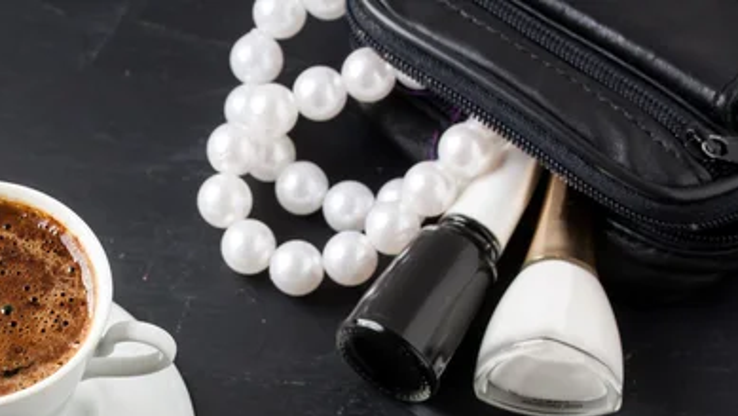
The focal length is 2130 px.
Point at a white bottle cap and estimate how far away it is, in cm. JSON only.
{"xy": [499, 196], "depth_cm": 58.5}
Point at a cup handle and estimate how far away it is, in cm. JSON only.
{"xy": [137, 359], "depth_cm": 53.5}
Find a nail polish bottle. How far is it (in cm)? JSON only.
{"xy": [437, 285], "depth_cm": 56.8}
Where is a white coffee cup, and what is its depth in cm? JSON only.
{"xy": [25, 409], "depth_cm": 50.5}
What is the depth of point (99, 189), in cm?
61.1
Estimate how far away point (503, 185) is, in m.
0.587
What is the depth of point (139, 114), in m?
0.625
